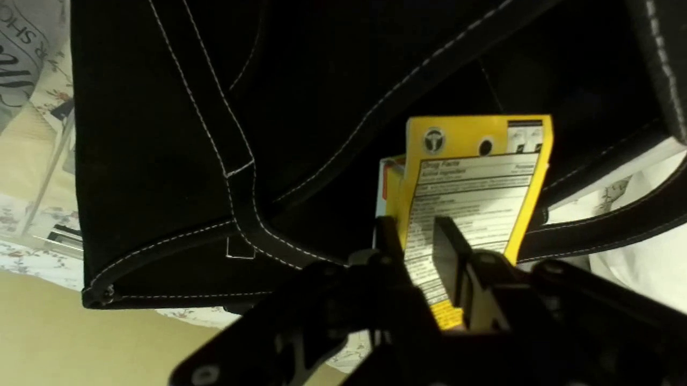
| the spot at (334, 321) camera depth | 11.9 centimetres |
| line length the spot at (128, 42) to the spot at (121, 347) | 94.3 centimetres |
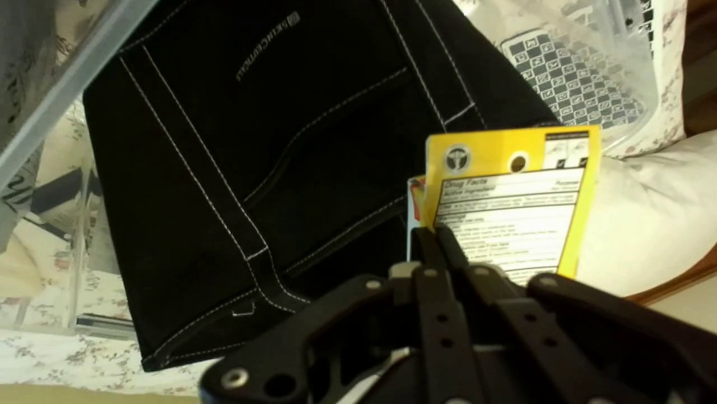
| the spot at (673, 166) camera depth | 83.4 centimetres |
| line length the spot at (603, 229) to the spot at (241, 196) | 77.1 centimetres |
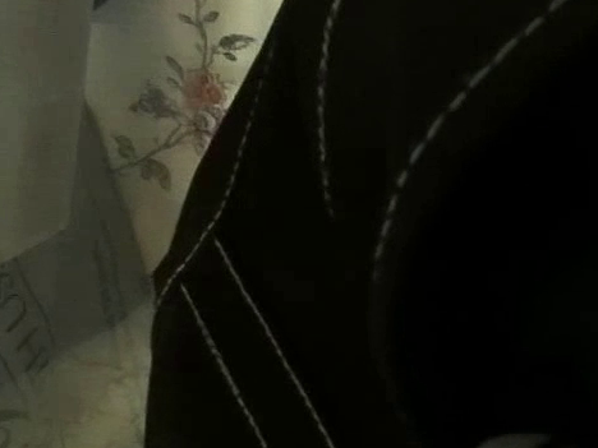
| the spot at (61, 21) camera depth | 29.6 centimetres |
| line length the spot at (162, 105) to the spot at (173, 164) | 2.7 centimetres |
